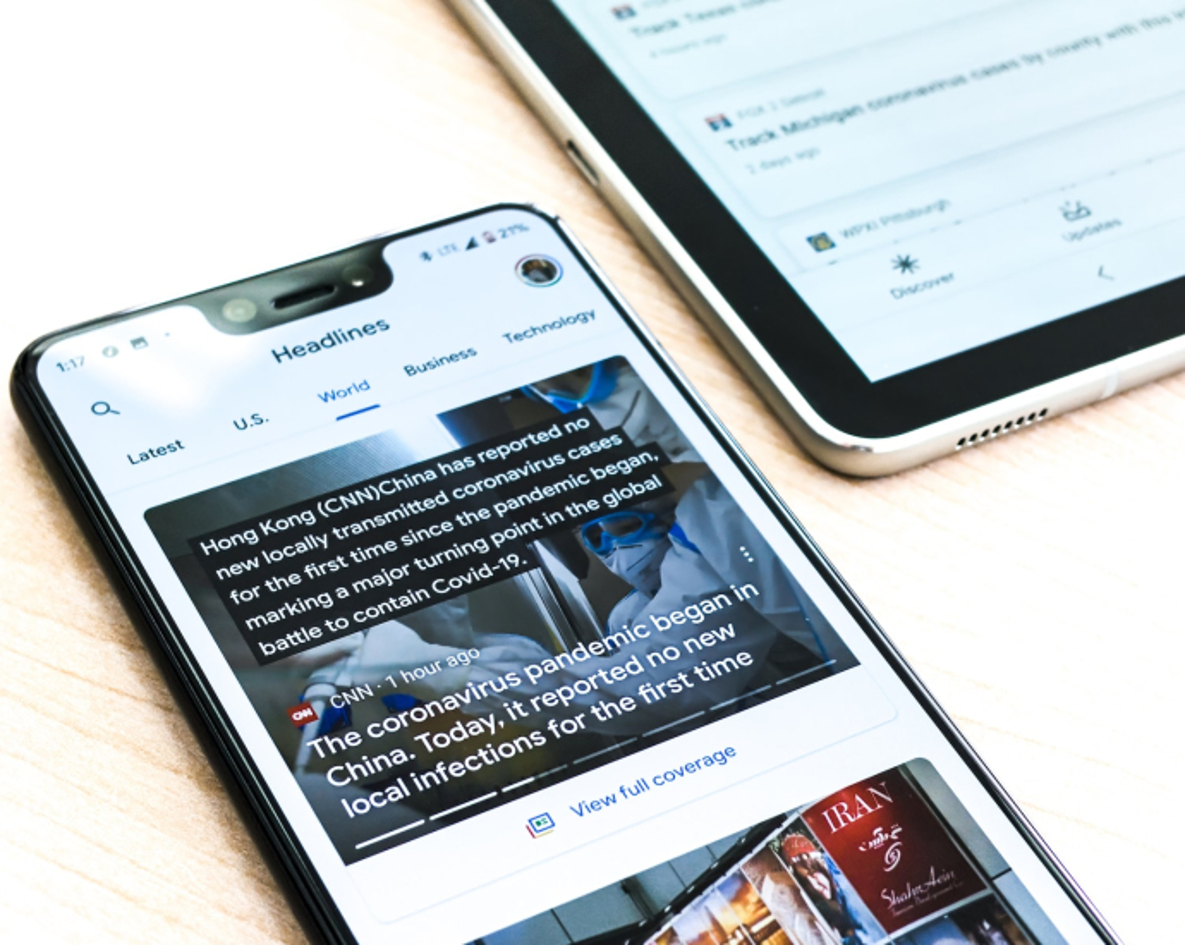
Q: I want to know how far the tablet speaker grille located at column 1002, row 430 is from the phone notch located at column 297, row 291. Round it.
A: ~10 cm
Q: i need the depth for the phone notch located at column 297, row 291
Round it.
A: ~28 cm
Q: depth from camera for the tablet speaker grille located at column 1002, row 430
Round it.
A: ~28 cm
